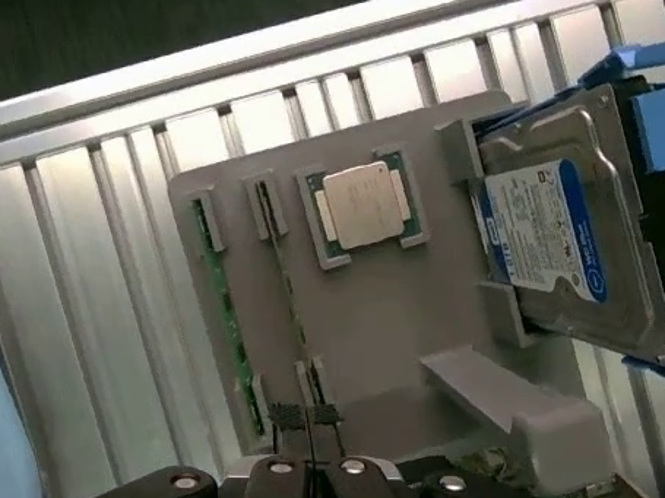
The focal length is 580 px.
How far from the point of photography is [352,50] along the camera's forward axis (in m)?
0.343

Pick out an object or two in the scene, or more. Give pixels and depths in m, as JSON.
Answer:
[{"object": "outer ram stick", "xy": [230, 324], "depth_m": 0.316}]

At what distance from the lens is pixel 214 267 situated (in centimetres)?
30.9

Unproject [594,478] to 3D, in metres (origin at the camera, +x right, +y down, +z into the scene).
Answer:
(0.092, 0.081, 0.212)

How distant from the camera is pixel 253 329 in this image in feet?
1.092

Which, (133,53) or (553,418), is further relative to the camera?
(133,53)

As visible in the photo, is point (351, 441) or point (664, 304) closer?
point (664, 304)

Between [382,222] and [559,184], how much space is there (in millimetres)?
106

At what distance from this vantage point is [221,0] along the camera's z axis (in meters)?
1.154

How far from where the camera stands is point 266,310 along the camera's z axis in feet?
1.094

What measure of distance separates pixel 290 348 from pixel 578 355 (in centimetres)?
17.8

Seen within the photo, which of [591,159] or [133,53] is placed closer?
[591,159]

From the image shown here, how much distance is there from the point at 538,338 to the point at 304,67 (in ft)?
0.659

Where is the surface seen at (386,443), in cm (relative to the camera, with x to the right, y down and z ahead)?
(3.1, 11.5, 34.4)

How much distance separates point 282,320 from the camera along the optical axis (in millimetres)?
335

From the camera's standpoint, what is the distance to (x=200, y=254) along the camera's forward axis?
305 mm

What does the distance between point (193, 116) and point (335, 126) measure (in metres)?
0.084

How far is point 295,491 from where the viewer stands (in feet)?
0.320
